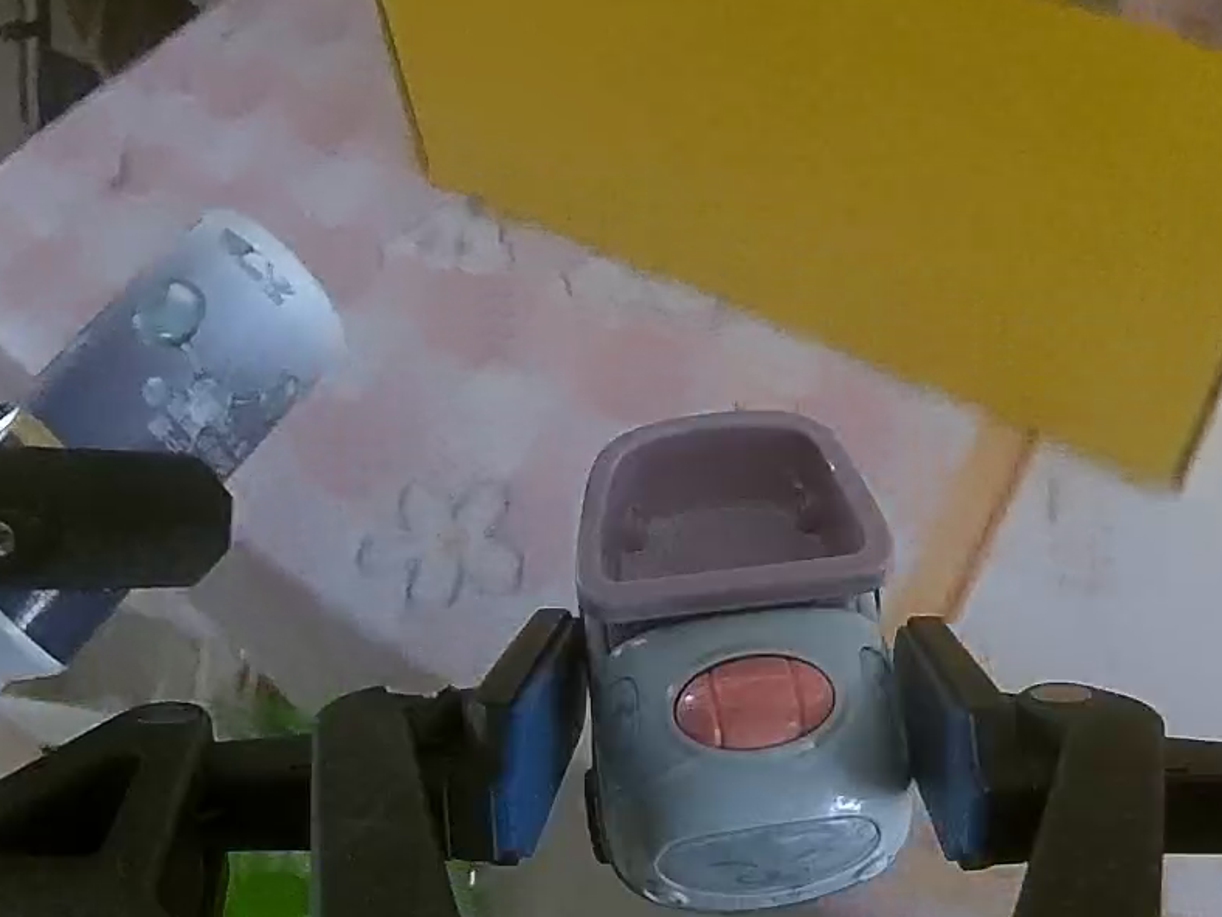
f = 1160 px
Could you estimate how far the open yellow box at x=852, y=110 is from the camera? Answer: 23.9 cm
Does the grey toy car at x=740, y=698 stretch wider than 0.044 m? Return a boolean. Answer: false
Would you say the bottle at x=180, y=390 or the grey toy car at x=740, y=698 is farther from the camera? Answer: the bottle
